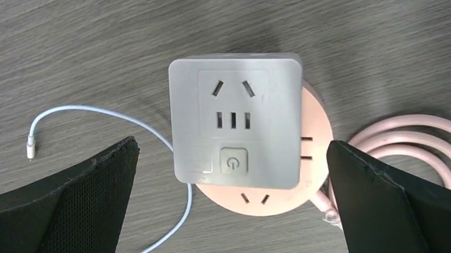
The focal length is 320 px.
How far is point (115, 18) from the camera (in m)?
0.230
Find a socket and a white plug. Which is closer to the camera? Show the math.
Socket: at (250, 201), depth ≈ 21.5 cm
White plug: at (235, 103), depth ≈ 13.8 cm
Comparison: 13.8 < 21.5
Closer to the camera: white plug
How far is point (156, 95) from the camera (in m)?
0.238
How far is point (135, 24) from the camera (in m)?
0.228
